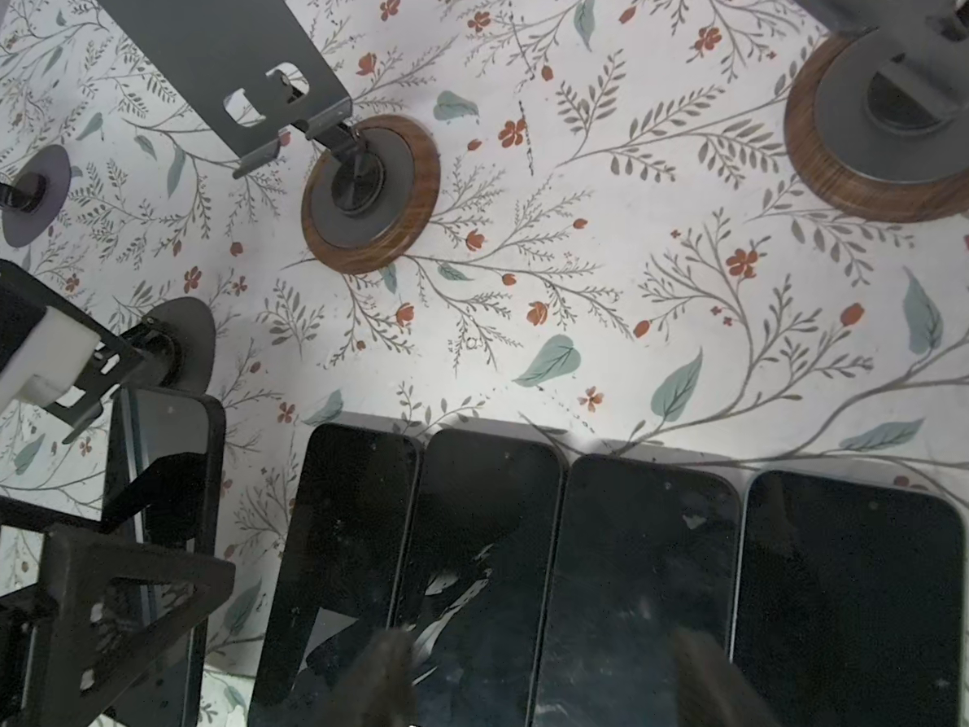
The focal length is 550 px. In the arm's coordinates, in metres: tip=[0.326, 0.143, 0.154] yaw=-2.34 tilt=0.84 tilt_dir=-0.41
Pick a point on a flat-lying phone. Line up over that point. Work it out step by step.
Flat-lying phone: at (486, 510)
Going straight down, the gripper lands at: (661, 592)
Error right in the picture ≈ -0.076 m
Error up in the picture ≈ 0.030 m
Picture right, in the arm's axes = (cos(yaw), sin(yaw)) = (cos(-2.34), sin(-2.34)) = (-0.696, -0.718)
Picture up, in the arm's axes = (-sin(yaw), cos(yaw)) = (0.718, -0.696)
Move = error right × picture right + error up × picture up = -0.076 × (-0.696, -0.718) + 0.030 × (0.718, -0.696) = (0.074, 0.034) m
New position = tip + move = (0.326, 0.143) + (0.074, 0.034) = (0.400, 0.177) m
Length of the move = √(0.074² + 0.034²) = 0.081 m
Already lined up (within 0.02 m)? 0.081 ≥ 0.02, so no
